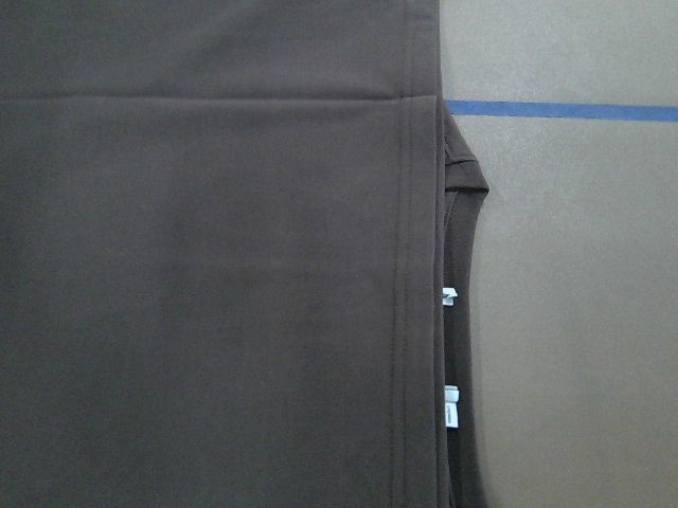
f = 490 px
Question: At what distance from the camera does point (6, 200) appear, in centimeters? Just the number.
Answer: 29.7

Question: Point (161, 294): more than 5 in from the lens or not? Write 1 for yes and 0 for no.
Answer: 1

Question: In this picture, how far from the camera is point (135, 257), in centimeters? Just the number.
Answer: 27.7

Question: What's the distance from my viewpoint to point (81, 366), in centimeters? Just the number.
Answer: 25.9

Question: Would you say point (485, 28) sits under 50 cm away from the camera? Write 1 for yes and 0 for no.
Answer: 1

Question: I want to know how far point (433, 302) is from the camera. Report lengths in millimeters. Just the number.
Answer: 255

